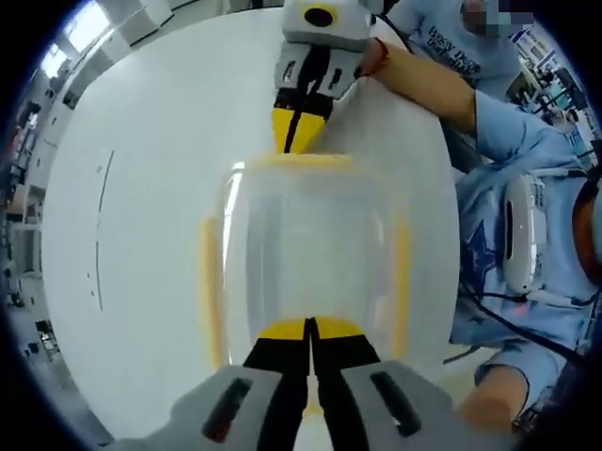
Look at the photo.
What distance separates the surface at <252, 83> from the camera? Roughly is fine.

224 mm

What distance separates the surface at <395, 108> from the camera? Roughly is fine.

223 mm

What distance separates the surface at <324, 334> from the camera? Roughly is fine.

83 mm

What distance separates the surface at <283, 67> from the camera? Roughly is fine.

140 mm

